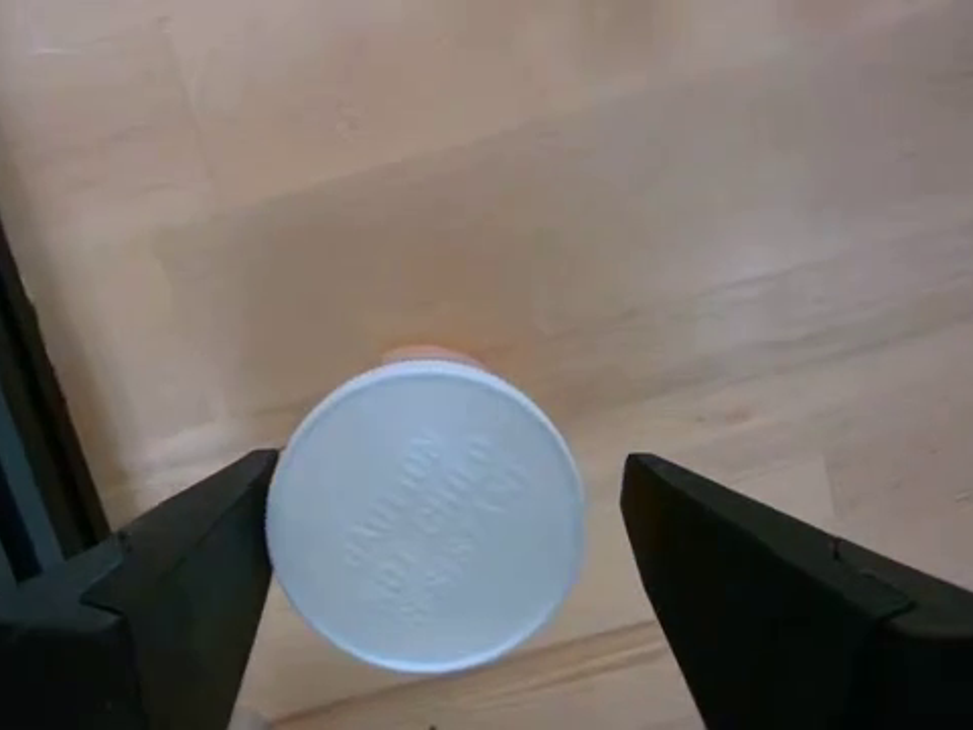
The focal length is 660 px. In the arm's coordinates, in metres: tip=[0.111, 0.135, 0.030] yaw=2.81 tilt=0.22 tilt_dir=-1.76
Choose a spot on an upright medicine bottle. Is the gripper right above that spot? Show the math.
Upright medicine bottle: pixel (424, 516)
Where the gripper would land: (466, 484)
Error right in the image ≈ -0.007 m
Error up in the image ≈ 0.002 m
Image right, in the arm's axes = (cos(yaw), sin(yaw)) = (cos(2.81), sin(2.81)) = (-0.946, 0.326)
Image up, in the arm's axes = (-sin(yaw), cos(yaw)) = (-0.326, -0.946)
Move = error right × image right + error up × image up = -0.007 × (-0.946, 0.326) + 0.002 × (-0.326, -0.946) = (0.006, -0.004) m
New position = tip + move = (0.111, 0.135) + (0.006, -0.004) = (0.117, 0.131) m
Length of the move = √(0.006² + (-0.004)²) = 0.007 m
Lined up (within 0.02 m)? 0.007 < 0.02, so yes
